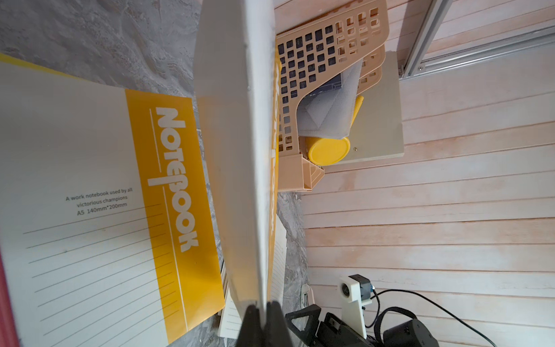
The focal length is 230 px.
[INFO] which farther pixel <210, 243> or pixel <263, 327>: Pixel <210, 243>
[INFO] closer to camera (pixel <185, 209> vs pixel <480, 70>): Pixel <185, 209>
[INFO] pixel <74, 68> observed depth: 17.4 centimetres
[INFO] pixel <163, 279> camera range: 18.2 centimetres
